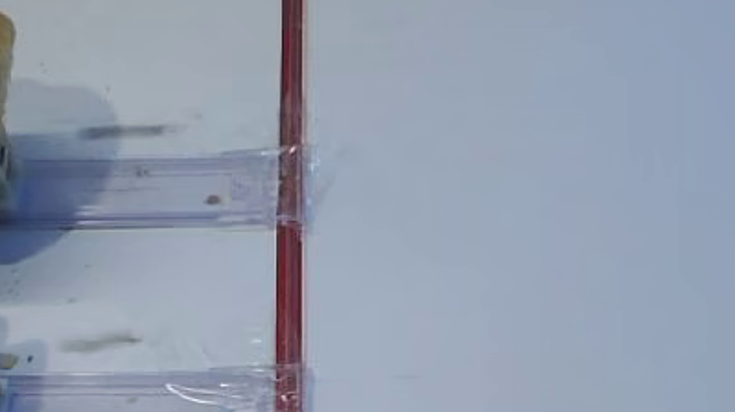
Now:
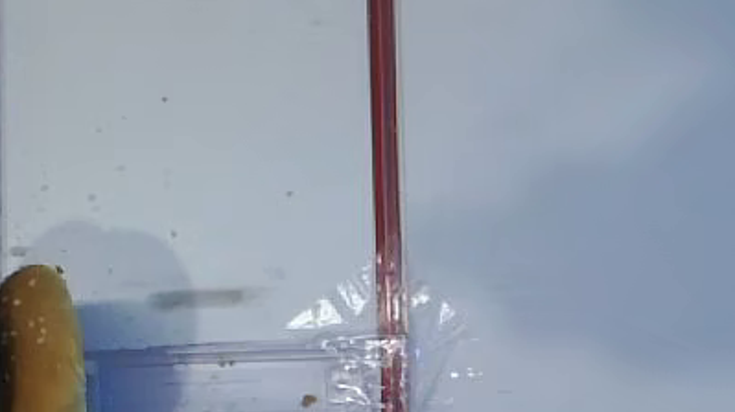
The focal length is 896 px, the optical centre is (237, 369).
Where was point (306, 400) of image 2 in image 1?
[211, 199]
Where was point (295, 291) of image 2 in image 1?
[208, 126]
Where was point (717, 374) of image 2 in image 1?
[565, 183]
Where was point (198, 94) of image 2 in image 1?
[141, 2]
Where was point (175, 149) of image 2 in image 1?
[118, 34]
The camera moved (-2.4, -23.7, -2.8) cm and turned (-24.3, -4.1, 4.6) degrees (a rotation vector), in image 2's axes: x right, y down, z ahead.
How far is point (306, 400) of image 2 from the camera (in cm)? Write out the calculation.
In image 1: (211, 199)
Lens distortion: small
Corrected for the turn = (211, 199) rotated by (24.3, 4.1, -4.6) degrees = (244, -258)
Disparity in y = -258 - 400 = -658 px
Pixels from centre = -258 - 369 = -627 px
Depth = (focal length · move down - pixels from centre · move ahead) / disparity = (896 · (-23.7) - (-627) · (-2.8)) / (-658) = (-21235.2 - 1755.6) / (-658) = -22990.8 / (-658) = 34.9 cm
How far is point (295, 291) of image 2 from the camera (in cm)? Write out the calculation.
In image 1: (208, 126)
Lens distortion: small
Corrected for the turn = (208, 126) rotated by (24.3, 4.1, -4.6) degrees = (232, -367)
Disparity in y = -367 - 291 = -658 px
Pixels from centre = -367 - 369 = -736 px
Depth = (focal length · move down - pixels from centre · move ahead) / disparity = (896 · (-23.7) - (-736) · (-2.8)) / (-658) = (-21235.2 - 2060.8) / (-658) = -23296 / (-658) = 35.4 cm
